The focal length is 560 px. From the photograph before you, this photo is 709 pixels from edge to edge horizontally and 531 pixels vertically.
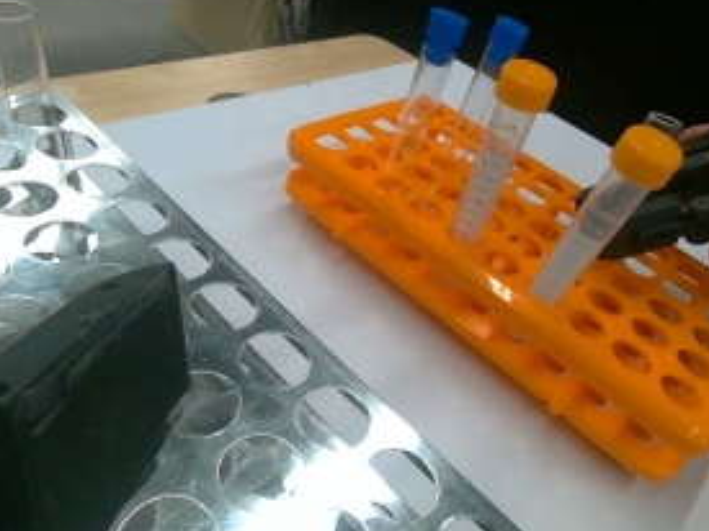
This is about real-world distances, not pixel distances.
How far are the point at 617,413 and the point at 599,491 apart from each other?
0.03m

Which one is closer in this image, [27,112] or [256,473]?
[256,473]

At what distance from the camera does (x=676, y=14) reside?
2.984 feet

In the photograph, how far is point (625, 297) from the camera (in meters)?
0.25

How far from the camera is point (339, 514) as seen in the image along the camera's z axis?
12.4 cm

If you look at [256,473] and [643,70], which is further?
[643,70]

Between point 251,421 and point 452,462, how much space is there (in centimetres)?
11.6

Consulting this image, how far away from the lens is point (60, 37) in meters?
1.83

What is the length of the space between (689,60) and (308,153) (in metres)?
0.91

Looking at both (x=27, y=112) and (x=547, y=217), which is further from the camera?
(x=547, y=217)

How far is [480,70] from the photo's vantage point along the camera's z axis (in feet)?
0.89

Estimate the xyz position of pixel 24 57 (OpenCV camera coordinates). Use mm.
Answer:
(-109, -69, 195)

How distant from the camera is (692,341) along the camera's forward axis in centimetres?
23.4

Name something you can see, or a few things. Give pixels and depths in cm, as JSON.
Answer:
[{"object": "metal rack", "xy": [279, 480], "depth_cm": 12.7}]

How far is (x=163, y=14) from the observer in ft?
6.81

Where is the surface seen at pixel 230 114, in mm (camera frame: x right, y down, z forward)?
(-84, -104, 394)

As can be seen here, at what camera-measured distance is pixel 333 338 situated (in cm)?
26.1

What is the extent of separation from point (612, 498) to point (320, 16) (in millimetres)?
1396
